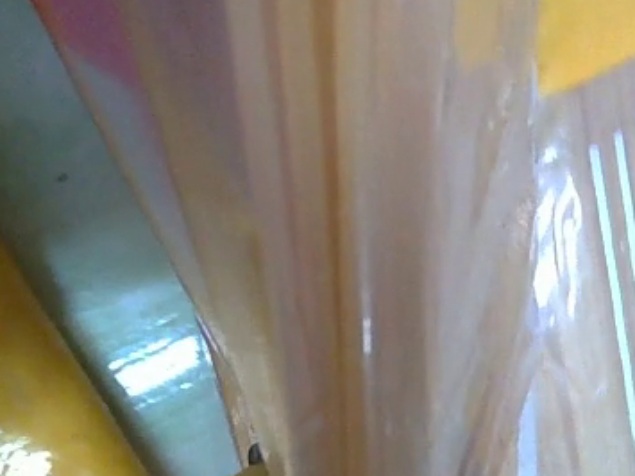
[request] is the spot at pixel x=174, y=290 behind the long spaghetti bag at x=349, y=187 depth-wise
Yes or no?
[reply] yes
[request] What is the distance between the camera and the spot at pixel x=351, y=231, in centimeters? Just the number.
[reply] 6.0
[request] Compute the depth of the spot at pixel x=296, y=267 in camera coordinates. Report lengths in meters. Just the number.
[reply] 0.060
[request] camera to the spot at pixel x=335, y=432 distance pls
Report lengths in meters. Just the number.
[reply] 0.060
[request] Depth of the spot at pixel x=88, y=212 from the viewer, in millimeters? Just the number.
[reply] 121
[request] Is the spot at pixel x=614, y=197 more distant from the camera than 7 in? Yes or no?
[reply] no
